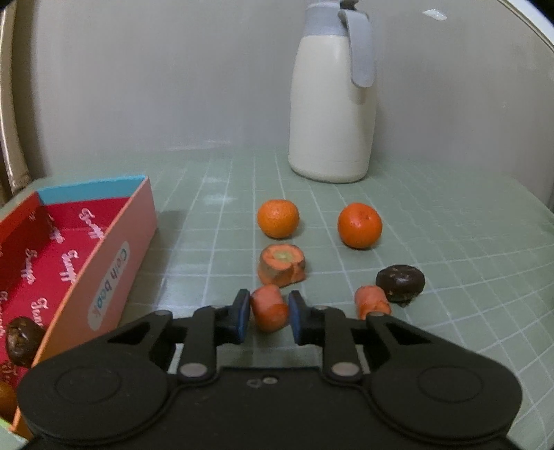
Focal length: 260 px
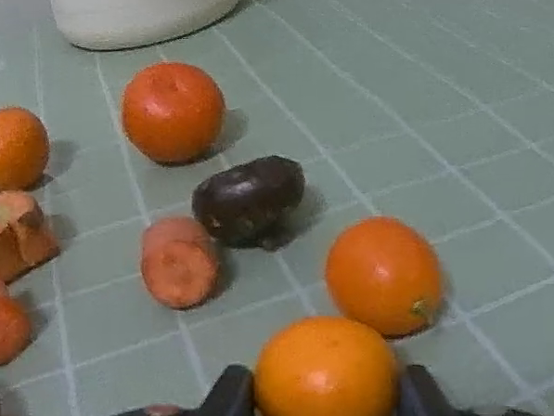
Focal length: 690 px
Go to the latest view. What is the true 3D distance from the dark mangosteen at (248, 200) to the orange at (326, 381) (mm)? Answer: Estimated: 81 millimeters.
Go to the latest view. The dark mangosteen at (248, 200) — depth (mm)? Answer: The dark mangosteen at (248, 200) sits about 206 millimeters away.
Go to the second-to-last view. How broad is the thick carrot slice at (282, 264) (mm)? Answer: Probably around 33 millimeters.
